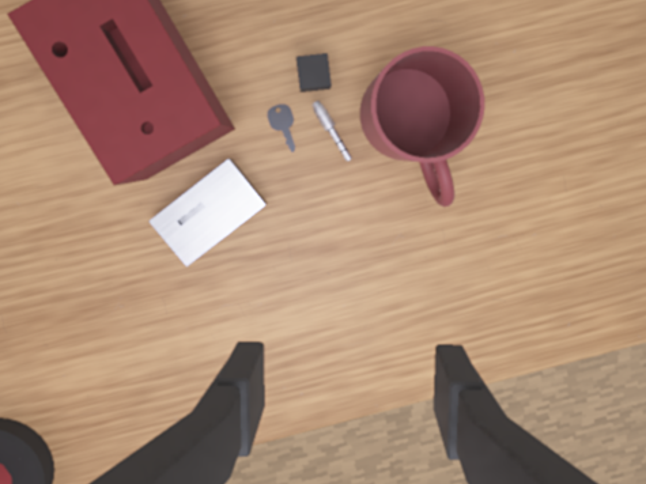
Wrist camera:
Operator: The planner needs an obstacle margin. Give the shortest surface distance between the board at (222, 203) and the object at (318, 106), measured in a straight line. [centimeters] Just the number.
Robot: 7
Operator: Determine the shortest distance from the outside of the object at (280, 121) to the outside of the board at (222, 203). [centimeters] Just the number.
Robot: 4
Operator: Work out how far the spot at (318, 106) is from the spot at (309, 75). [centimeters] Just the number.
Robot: 3
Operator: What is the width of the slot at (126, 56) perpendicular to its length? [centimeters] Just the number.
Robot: 1
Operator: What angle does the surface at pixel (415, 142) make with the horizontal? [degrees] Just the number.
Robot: 0
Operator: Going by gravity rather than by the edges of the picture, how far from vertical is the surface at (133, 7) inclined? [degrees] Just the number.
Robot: 90
